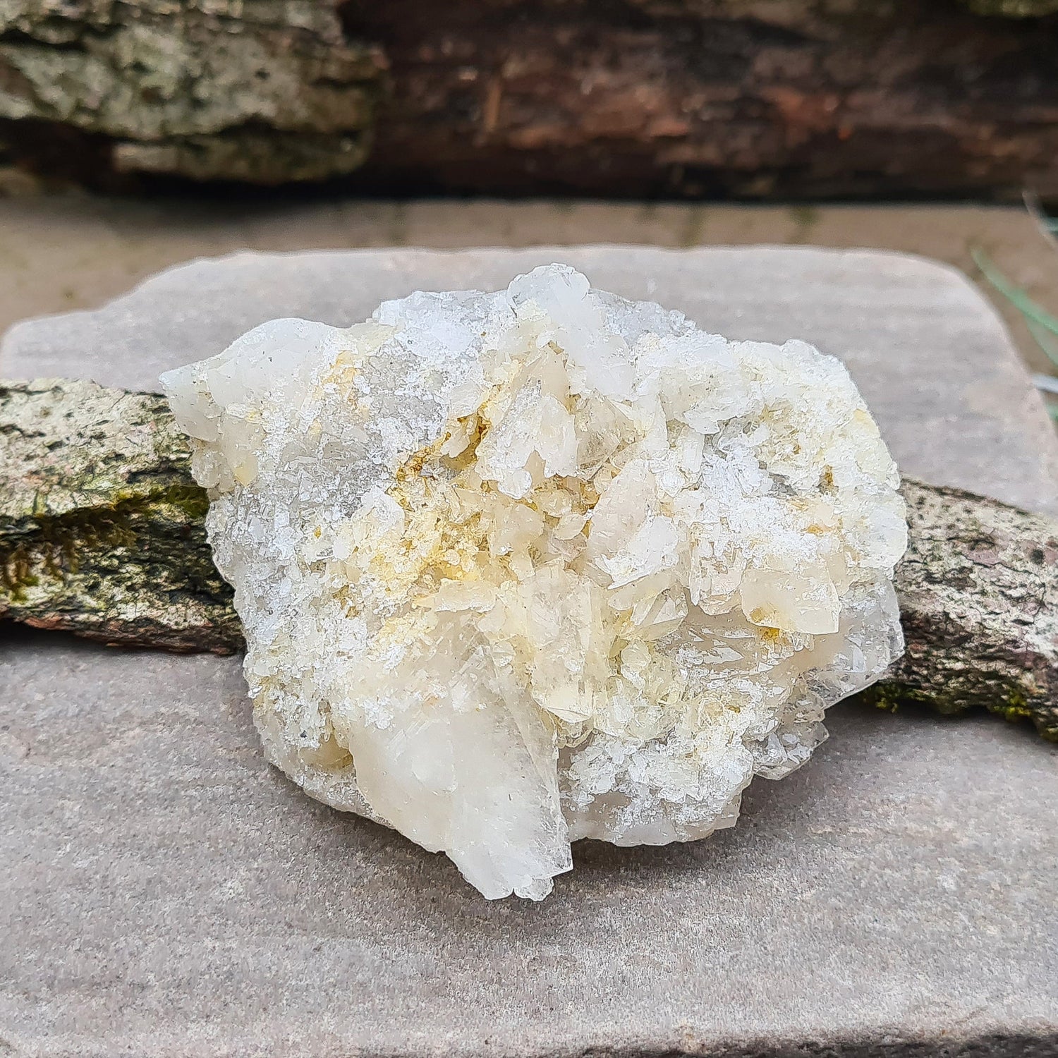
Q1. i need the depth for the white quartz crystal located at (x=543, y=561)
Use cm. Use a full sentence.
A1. The z-distance from the camera to the white quartz crystal located at (x=543, y=561) is 19.9 centimeters.

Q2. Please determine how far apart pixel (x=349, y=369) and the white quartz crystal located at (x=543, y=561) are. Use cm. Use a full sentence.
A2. In the real scene, pixel (x=349, y=369) and the white quartz crystal located at (x=543, y=561) are separated by 3.8 centimeters, point to point.

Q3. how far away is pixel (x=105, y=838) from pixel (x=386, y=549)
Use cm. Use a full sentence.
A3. The vector from pixel (x=386, y=549) to pixel (x=105, y=838) has a length of 5.9 centimeters.

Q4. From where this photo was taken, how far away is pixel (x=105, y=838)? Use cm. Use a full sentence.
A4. Pixel (x=105, y=838) is at a depth of 21.3 centimeters.

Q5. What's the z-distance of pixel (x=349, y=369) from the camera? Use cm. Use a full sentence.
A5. Along the camera's viewing axis, pixel (x=349, y=369) is 20.7 centimeters out.

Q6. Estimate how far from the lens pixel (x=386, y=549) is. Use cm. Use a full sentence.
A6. Looking through the camera, pixel (x=386, y=549) is about 20.0 centimeters away.

